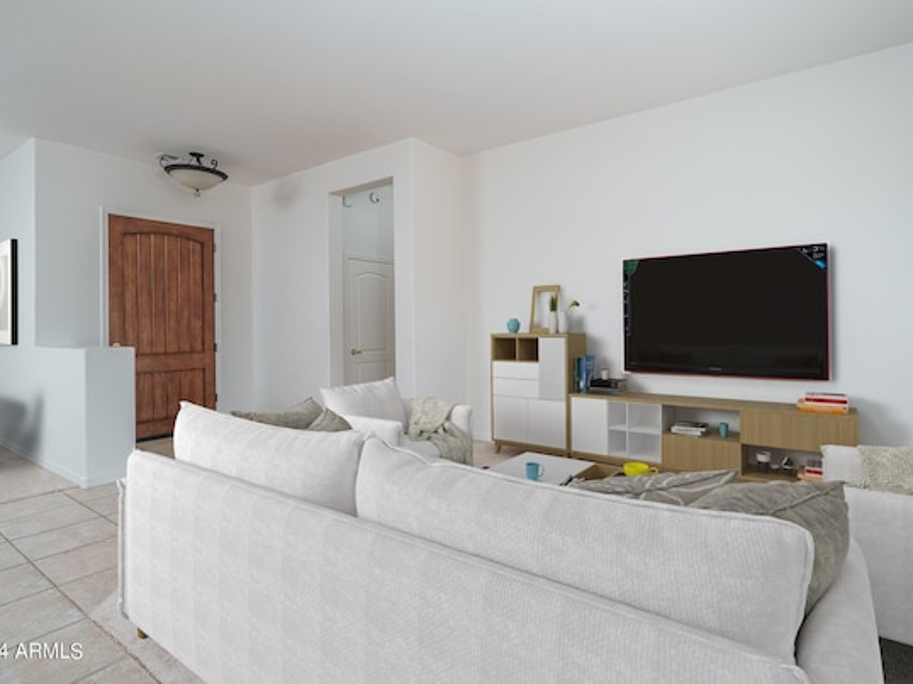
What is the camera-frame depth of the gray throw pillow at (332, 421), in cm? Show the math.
Opposite edges: (309, 425), (351, 428)
Real span across the line of sight ≈ 17.1 cm
Apparent span = √((351 − 309)² + (428 − 425)²) = 42 px
Focal length ≈ 530 px
Distance = focal length × real span / apparent span = 530 × 17.1 / 42 = 215.8 cm
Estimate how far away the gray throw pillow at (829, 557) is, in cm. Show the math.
Opposite edges: (690, 506), (848, 506)
Real span across the line of sight ≈ 28.1 cm
Apparent span = 848 − 690 = 158 px
Distance = focal length × real span / apparent span = 530 × 28.1 / 158 = 94.3 cm
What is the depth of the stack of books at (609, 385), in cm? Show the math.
Opposite edges: (590, 385), (627, 386)
Real span across the line of sight ≈ 28.2 cm
Apparent span = √((627 − 590)² + (386 − 385)²) = 37 px
Distance = focal length × real span / apparent span = 530 × 28.2 / 37 = 403.9 cm
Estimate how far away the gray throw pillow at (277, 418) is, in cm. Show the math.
Opposite edges: (234, 416), (318, 402)
Real span across the line of sight ≈ 35.0 cm
Apparent span = √((318 − 234)² + (416 − 402)²) = 85 px
Distance = focal length × real span / apparent span = 530 × 35.0 / 85 = 218.2 cm
